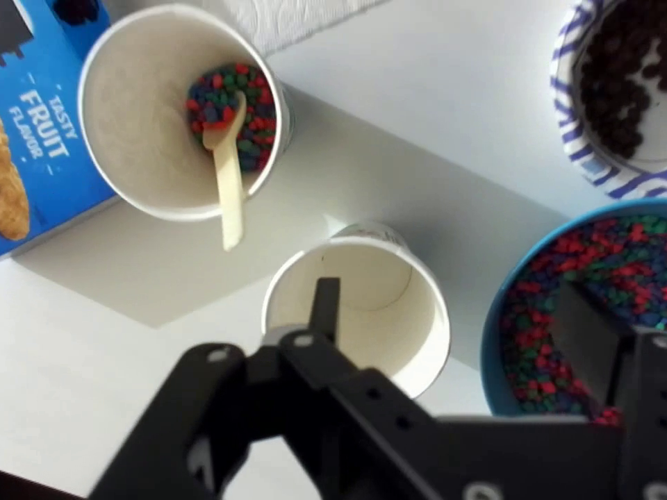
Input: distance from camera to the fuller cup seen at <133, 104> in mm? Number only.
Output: 255
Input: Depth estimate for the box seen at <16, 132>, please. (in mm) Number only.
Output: 304
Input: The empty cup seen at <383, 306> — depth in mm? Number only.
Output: 350
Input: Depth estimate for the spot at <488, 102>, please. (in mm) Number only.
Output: 314
